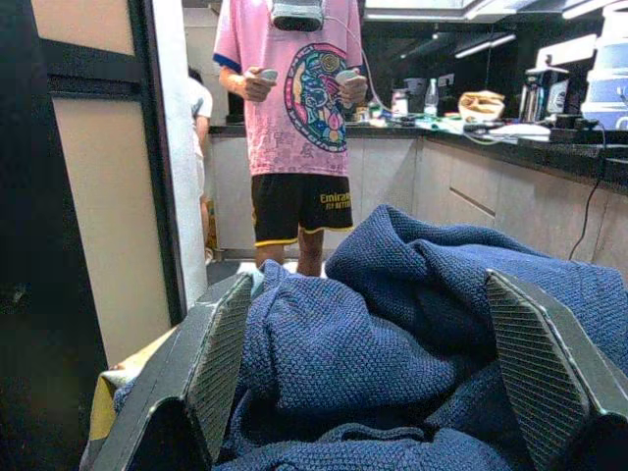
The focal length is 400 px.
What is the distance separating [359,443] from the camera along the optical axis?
0.10 meters

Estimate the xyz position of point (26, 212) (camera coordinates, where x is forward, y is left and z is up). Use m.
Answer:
(0.220, 0.163, 0.013)

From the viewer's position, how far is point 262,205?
1.16 metres

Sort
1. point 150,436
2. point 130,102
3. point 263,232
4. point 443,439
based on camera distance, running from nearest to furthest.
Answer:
point 150,436 < point 443,439 < point 130,102 < point 263,232

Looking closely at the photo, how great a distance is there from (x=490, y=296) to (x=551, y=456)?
0.04 meters

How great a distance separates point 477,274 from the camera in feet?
0.36

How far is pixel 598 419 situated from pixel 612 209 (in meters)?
0.86

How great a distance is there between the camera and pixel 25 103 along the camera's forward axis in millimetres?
220

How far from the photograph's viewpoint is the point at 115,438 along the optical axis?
0.06 m

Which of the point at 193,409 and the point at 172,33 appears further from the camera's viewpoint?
the point at 172,33

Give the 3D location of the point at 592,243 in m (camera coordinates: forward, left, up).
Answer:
(0.808, -0.561, -0.017)

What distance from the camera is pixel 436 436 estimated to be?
10.5cm

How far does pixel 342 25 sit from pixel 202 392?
1.28 m

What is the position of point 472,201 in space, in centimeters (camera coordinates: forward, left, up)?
(138.7, -53.9, 11.8)

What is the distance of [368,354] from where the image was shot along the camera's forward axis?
0.364 ft

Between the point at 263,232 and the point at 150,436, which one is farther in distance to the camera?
the point at 263,232

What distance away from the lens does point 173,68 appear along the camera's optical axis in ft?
3.09

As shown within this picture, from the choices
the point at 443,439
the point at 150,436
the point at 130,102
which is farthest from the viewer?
the point at 130,102

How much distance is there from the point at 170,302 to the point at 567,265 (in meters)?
1.00

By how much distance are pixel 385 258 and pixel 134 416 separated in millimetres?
85

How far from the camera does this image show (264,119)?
1.15 meters

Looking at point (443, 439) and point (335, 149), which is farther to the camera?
point (335, 149)
